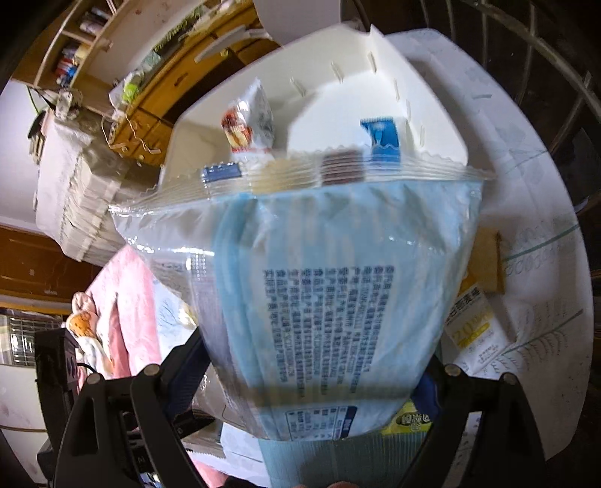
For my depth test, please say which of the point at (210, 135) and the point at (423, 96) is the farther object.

The point at (210, 135).

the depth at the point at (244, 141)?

10.2 in.

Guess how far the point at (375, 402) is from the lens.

3.1 in.

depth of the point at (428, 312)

2.4 in.

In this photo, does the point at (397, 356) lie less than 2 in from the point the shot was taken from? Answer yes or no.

No.

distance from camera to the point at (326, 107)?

10.1 in.

